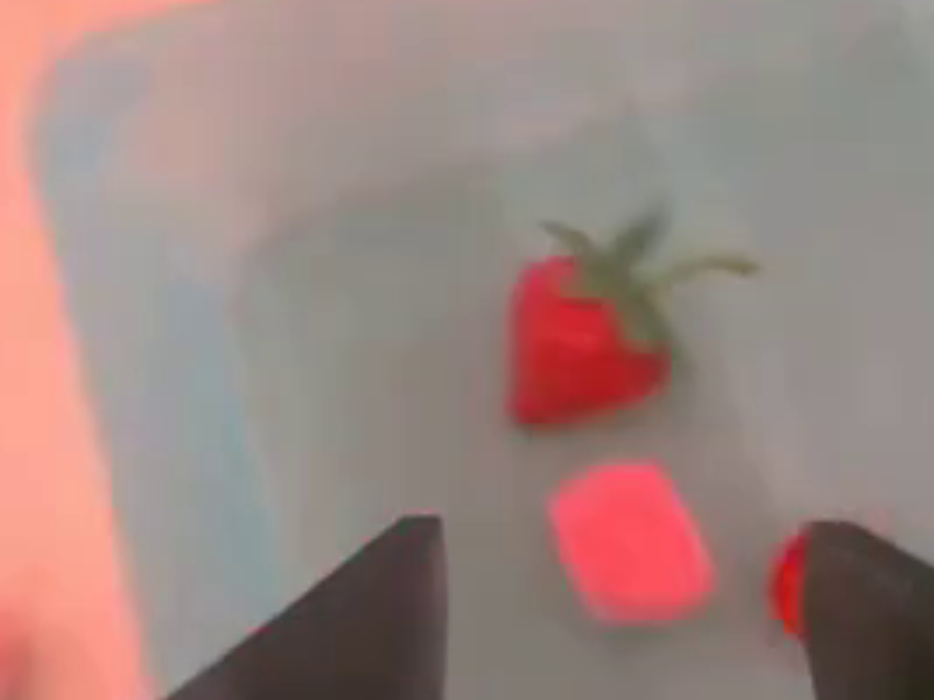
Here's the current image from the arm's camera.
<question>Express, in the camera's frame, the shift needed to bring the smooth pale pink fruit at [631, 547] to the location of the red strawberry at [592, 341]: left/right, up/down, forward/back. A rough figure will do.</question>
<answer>1 centimetre to the left, 4 centimetres up, 1 centimetre forward</answer>
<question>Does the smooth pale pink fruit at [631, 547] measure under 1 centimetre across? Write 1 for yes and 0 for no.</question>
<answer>0</answer>
